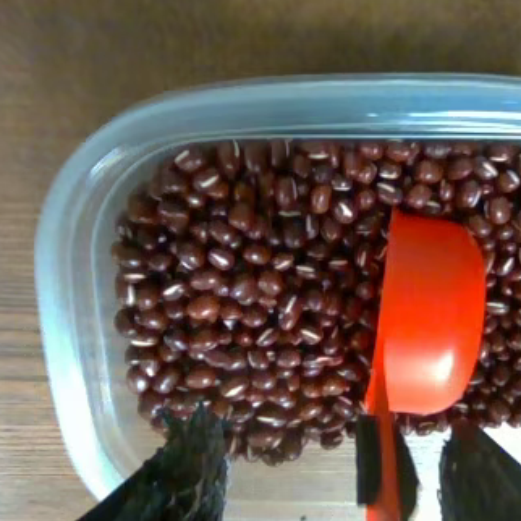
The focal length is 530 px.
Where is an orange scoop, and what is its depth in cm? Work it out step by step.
Location: (432, 298)
Edge pixels: (372, 375), (465, 388)
Apparent size = sqrt((465 - 372)^2 + (388 - 375)^2) = 94 px
True size ≈ 2.5 cm
Depth = focal length * true size / apparent size = 530 * 2.5 / 94 = 14.1 cm
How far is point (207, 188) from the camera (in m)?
0.12
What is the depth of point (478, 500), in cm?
7.5
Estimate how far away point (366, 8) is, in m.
0.17
